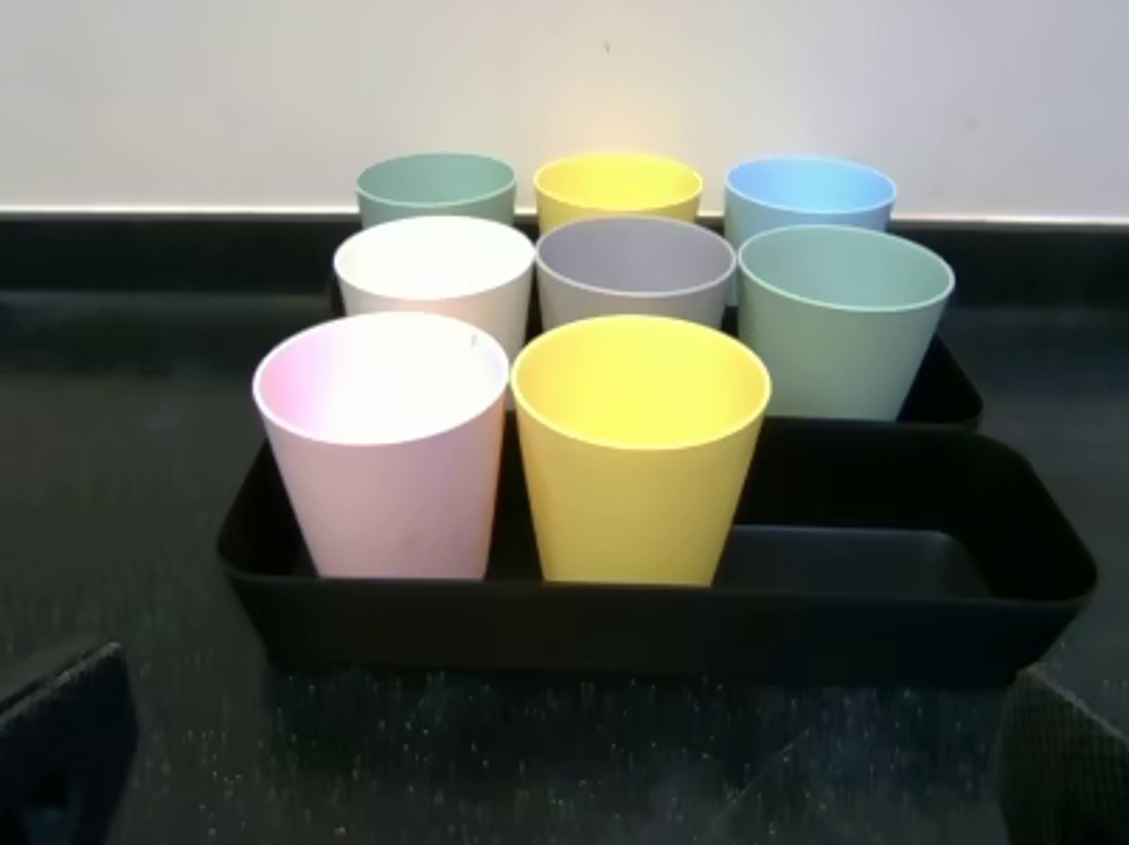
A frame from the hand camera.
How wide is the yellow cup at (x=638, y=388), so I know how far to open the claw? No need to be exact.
65 millimeters
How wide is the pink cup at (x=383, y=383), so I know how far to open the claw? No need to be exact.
65 millimeters
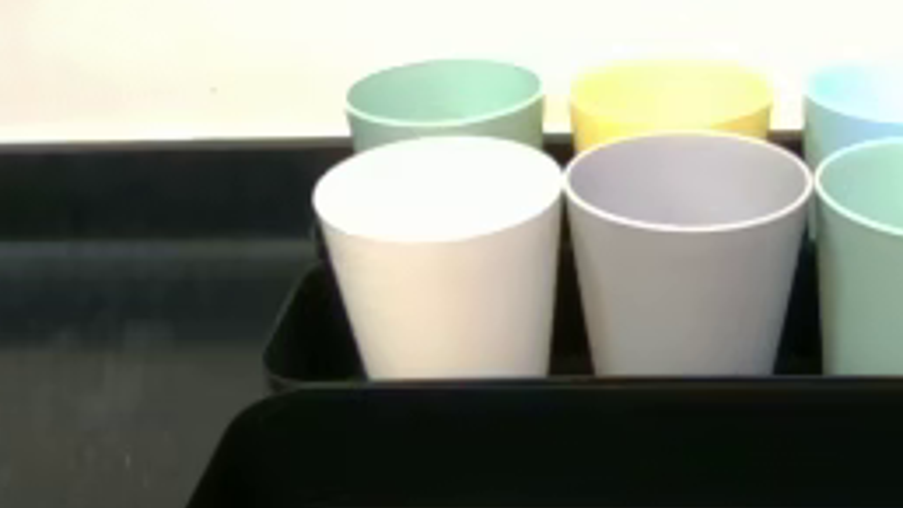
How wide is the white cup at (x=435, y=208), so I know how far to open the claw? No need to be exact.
68 millimeters
